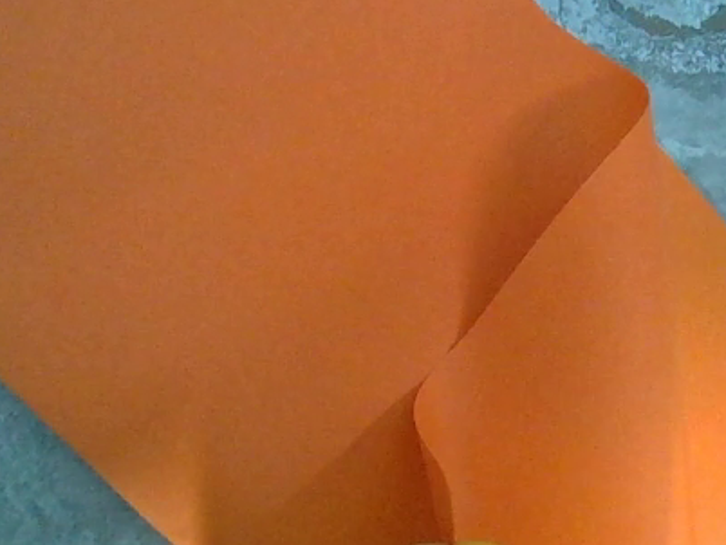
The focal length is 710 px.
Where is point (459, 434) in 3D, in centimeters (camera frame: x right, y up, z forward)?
(1.4, -2.3, 9.7)

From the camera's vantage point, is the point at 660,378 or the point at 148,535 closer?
the point at 148,535

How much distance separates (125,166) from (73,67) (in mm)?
15

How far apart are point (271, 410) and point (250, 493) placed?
0.011 metres

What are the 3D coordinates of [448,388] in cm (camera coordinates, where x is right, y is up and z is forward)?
(1.2, -1.6, 9.9)

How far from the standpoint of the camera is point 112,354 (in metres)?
0.088

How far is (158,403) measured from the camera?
0.088 meters

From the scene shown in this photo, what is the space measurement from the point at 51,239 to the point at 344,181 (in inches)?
1.50

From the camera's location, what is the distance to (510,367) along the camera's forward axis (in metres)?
0.102

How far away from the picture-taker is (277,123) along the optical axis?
101 mm

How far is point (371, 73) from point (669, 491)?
3.06 inches

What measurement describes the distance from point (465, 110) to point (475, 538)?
64 mm

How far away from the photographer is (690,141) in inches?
4.88

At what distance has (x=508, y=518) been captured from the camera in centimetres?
9.6

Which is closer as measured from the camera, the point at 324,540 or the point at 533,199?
the point at 324,540

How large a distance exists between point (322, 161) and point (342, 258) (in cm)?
1.4

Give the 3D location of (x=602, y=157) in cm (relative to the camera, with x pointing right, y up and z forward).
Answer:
(3.9, 1.9, 11.4)

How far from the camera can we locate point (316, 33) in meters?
0.107

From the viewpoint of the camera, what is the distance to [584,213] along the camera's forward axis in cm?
11.1

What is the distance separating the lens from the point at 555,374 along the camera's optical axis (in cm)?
10.2
